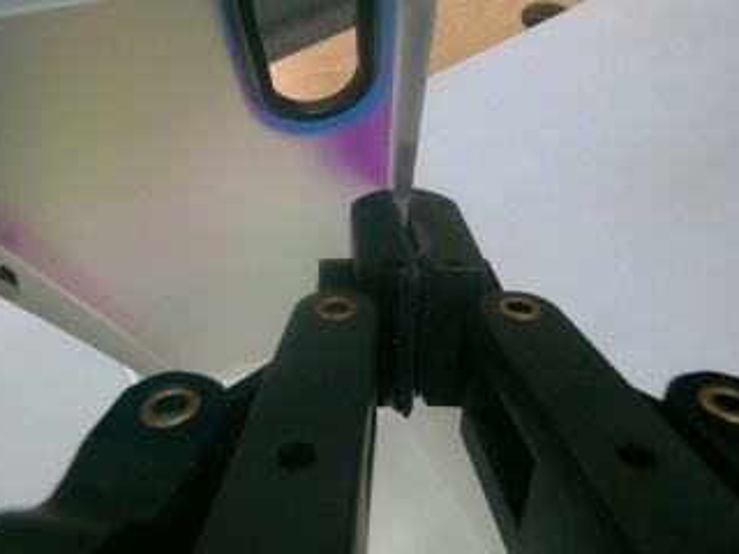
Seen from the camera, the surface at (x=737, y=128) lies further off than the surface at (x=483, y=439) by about 27 centimetres.
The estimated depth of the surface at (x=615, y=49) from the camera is 39 centimetres.
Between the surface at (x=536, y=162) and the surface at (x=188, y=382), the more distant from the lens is the surface at (x=536, y=162).
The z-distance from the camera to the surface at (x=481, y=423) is 8 centimetres.
